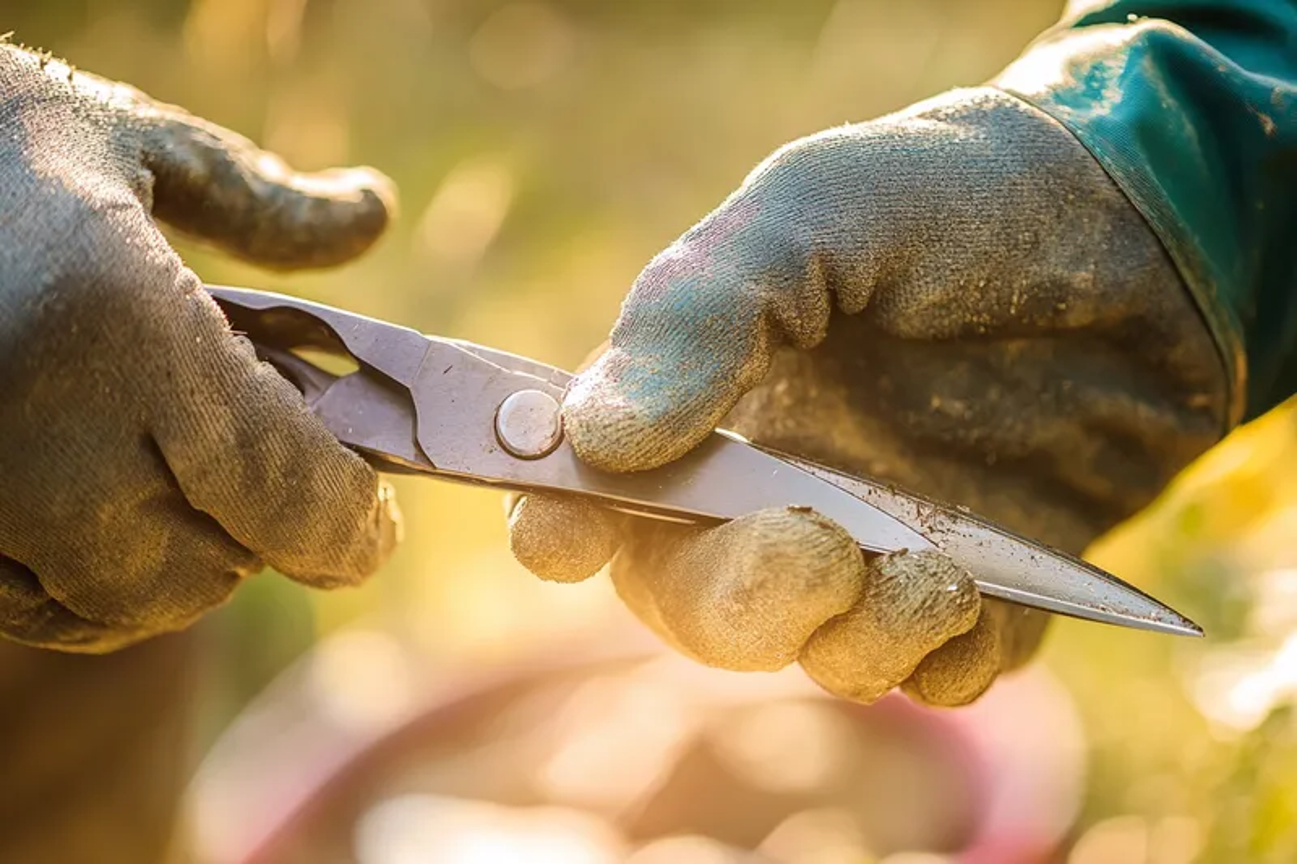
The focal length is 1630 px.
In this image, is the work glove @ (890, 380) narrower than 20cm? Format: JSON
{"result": true}
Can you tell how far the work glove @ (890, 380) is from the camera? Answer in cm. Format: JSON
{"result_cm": 30.7}
